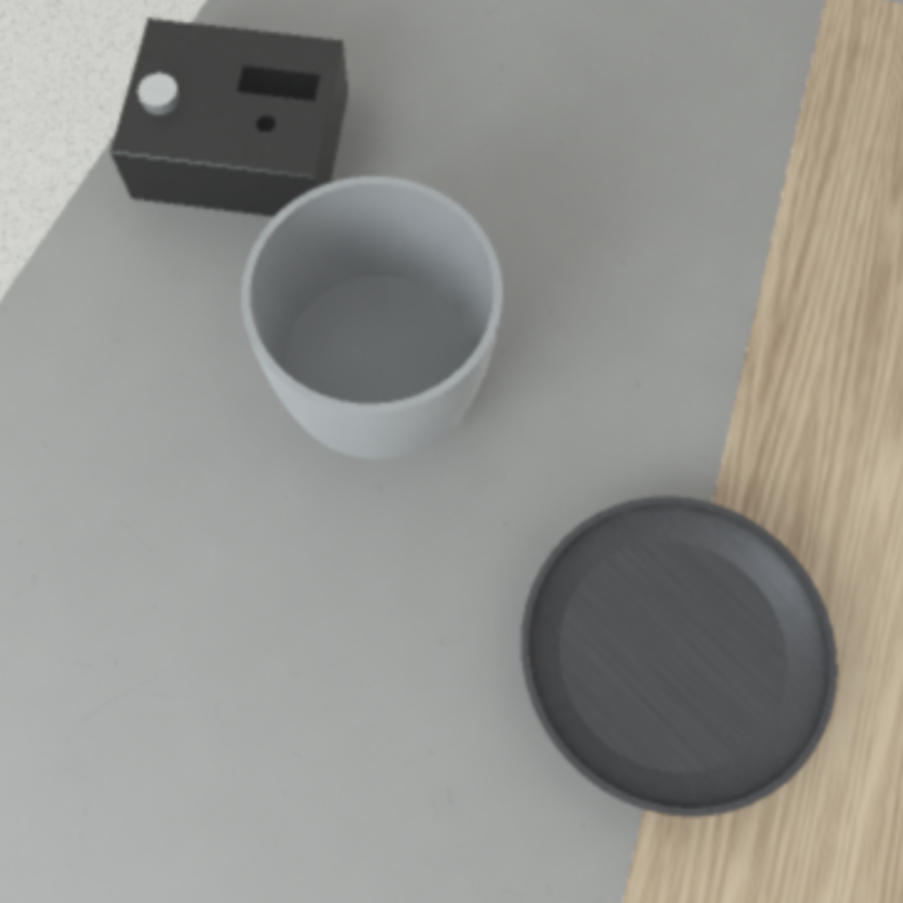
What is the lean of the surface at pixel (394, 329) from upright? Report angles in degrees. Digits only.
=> 90
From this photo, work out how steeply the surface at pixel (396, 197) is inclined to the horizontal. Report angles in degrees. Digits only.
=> 88
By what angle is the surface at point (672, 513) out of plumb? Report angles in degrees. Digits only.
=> 48
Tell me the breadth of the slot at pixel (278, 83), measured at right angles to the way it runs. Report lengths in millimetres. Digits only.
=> 16
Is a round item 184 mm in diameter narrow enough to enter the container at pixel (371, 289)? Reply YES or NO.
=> NO
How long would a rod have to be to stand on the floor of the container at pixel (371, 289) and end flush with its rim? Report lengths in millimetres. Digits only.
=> 78
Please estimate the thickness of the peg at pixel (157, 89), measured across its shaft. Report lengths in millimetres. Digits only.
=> 18
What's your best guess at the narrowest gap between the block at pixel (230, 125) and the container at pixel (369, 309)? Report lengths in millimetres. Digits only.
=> 29
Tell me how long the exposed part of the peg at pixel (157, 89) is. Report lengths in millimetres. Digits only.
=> 7
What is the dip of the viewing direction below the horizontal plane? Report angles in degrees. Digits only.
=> 72
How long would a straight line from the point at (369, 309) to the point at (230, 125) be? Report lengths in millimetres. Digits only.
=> 112
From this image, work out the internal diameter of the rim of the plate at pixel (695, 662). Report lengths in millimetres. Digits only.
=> 129
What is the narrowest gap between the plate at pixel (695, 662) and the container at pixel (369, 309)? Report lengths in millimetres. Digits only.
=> 72
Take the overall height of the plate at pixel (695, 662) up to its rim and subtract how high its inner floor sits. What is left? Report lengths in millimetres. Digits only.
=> 12
